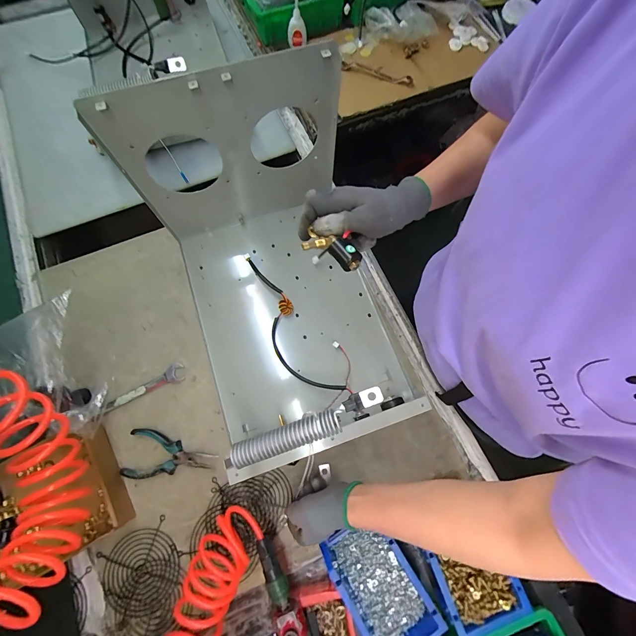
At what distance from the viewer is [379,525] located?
360 mm

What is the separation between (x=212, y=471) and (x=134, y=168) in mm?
493

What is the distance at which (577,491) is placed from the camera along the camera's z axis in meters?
0.230

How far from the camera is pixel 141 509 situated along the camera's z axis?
0.503 meters

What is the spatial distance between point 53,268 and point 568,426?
2.774 ft

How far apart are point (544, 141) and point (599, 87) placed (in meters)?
0.037

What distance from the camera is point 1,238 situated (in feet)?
3.027

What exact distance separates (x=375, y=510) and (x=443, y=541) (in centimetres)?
8.2

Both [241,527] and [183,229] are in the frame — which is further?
[183,229]

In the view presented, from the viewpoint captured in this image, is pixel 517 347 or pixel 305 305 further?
pixel 305 305

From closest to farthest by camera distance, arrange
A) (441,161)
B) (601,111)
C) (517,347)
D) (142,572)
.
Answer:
(601,111) → (517,347) → (441,161) → (142,572)

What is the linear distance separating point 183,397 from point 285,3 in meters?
0.918

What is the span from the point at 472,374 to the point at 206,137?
0.483m

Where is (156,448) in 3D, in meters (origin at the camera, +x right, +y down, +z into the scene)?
(-0.283, 0.229, 0.537)

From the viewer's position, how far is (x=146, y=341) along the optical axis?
58.9 cm

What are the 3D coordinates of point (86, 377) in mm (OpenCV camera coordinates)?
(-420, 108, 557)

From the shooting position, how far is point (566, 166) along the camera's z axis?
0.202 m

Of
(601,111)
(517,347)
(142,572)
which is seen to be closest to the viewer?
(601,111)

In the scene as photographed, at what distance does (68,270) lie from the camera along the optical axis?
631 millimetres

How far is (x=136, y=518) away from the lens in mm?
499

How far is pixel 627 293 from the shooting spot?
17.2 centimetres

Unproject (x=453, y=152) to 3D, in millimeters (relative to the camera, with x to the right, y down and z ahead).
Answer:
(166, -204, 378)
